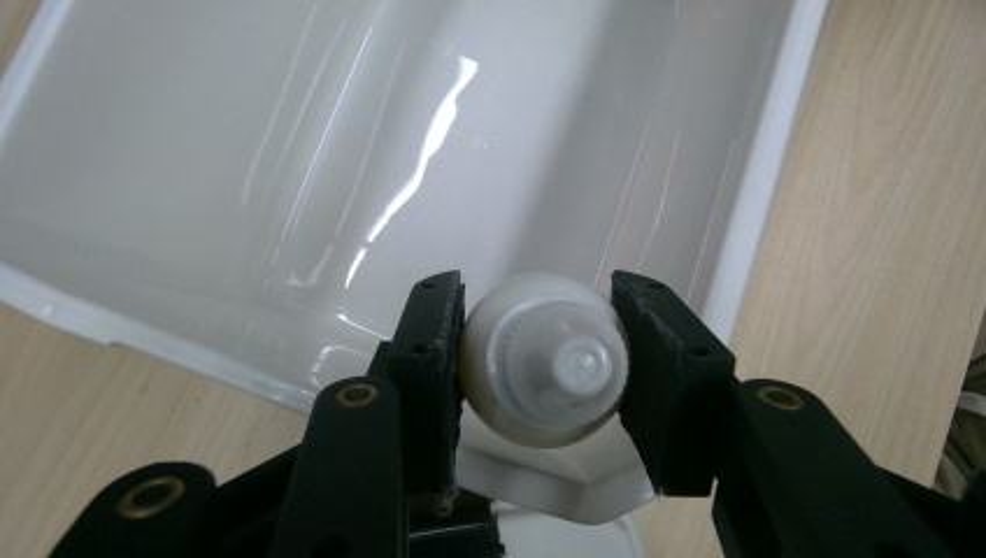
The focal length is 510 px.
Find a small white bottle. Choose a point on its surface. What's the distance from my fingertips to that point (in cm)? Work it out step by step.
Where the fingertips would meet: pixel (536, 312), depth ≈ 11.4 cm
Small white bottle: pixel (542, 361), depth ≈ 8.1 cm
Ahead = object depth − fingertip depth = 8.1 − 11.4 = -3.3 cm
Right of the fingertips ≈ -0.2 cm
Down from the fingertips ≈ 0.6 cm
Total distance = √(ahead² + right² + down²) = √((-3.3)² + (-0.2)² + 0.6²) = 3.4 cm
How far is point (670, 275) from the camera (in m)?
0.237
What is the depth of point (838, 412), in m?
0.225
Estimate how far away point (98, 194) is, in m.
0.153
